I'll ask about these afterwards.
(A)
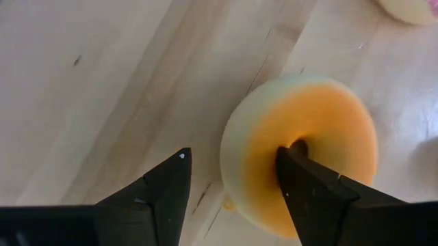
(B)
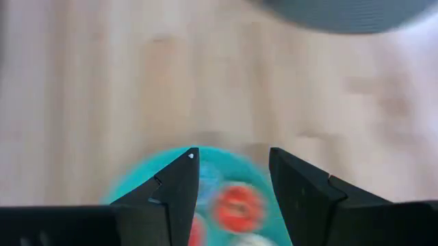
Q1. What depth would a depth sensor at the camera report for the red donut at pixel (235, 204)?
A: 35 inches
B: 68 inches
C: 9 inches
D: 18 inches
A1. C

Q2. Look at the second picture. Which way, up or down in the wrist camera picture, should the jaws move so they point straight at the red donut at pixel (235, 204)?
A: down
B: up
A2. A

